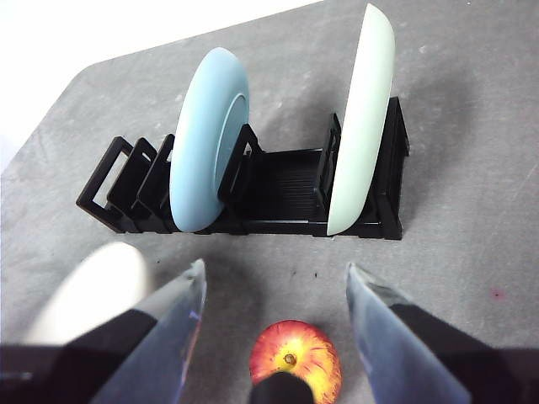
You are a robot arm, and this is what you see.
Which way should the end effector shift to line up with the apple seen at (295, 358), left or right?
a) left b) right
b)
If we only count the gripper's forward direction, how far is the apple seen at (295, 358) from the fingertips?
a) 0.354 m b) 0.065 m c) 0.115 m d) 0.201 m
c)
Is moving up or moving down in the wrist cam view what aims the gripper at the apple seen at (295, 358)?
a) up b) down
b)
